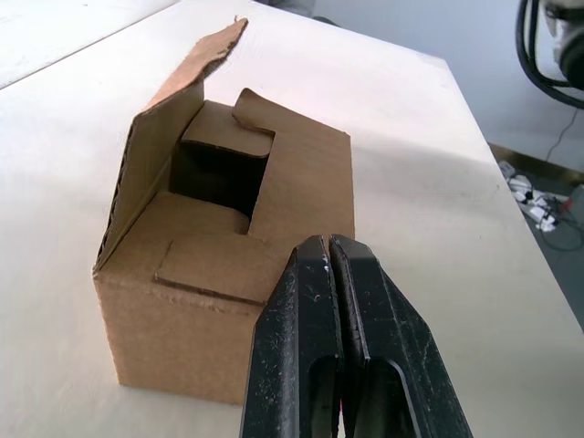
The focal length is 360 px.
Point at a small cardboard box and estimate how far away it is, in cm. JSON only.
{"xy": [199, 294], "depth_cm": 8.8}
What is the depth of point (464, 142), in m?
0.35
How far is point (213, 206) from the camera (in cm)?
11.0
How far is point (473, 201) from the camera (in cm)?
26.8
